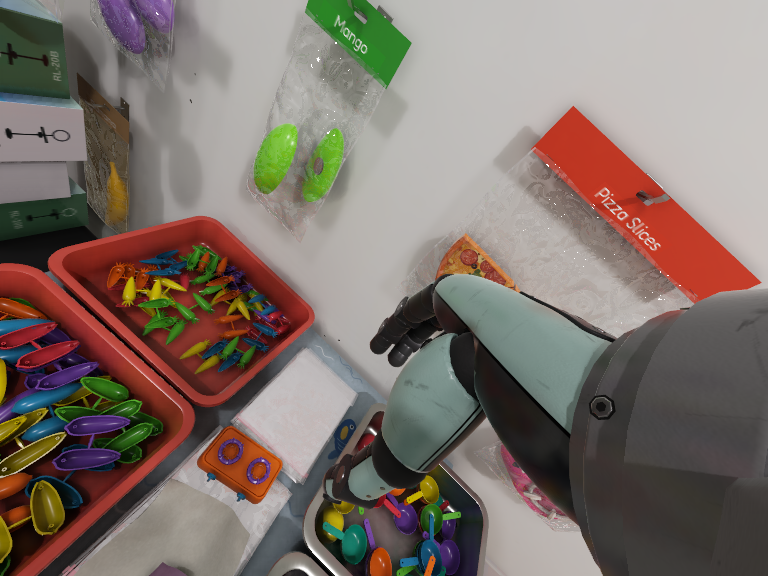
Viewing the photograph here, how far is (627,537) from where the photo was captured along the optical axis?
3.5cm

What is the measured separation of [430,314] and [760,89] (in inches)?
13.44

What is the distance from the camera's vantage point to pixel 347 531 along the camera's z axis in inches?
15.43

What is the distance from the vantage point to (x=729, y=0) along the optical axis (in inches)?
8.56

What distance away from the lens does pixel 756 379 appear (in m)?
0.031

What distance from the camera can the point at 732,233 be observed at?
0.887ft

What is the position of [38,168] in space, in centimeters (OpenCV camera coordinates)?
(-54.5, -18.9, 44.0)

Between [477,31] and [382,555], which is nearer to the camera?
[477,31]

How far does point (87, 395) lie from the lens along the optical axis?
0.322 meters

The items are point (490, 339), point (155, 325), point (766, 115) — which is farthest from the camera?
point (155, 325)

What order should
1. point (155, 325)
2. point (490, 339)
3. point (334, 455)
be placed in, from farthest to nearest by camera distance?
point (334, 455)
point (155, 325)
point (490, 339)

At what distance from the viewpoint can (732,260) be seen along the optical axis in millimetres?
259

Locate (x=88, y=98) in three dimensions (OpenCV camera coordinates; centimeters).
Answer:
(-56.6, -36.3, 53.5)

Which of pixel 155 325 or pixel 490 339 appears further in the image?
pixel 155 325

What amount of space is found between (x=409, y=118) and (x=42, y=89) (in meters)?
0.512

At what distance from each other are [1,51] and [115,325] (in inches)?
14.16

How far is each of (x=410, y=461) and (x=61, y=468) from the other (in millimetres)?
397

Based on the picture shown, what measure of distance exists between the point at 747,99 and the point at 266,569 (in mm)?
669

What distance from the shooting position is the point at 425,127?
0.343 meters

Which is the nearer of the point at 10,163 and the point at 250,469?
the point at 250,469

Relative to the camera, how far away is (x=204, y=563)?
300 millimetres

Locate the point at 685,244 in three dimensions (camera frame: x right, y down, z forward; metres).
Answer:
(0.289, -0.042, 0.268)

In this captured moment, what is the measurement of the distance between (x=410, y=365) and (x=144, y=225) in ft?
2.857
